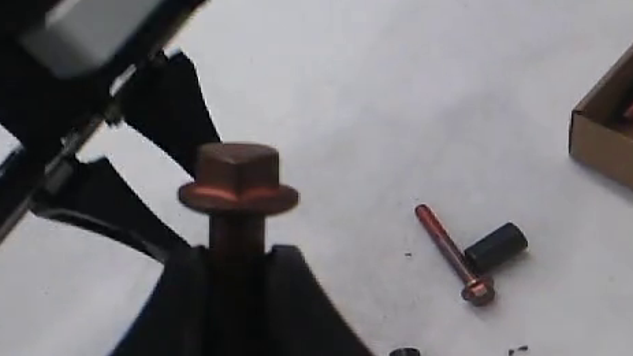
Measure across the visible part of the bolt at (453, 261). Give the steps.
Physical size ≈ 6.3 cm
Edges: (422, 226), (489, 302)
Apparent size = √((489 − 422)² + (302 − 226)²) = 101 px
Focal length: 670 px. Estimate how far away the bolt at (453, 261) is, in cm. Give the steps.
Depth = focal length × physical size ÷ apparent size = 670 × 6.3 ÷ 101 = 41.8 cm
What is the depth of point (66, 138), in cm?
24.4
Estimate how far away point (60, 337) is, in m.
0.47
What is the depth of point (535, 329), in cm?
38.5
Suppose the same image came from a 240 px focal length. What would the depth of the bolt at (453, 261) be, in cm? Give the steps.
Depth = focal length × physical size ÷ apparent size = 240 × 6.3 ÷ 101 = 15.0 cm
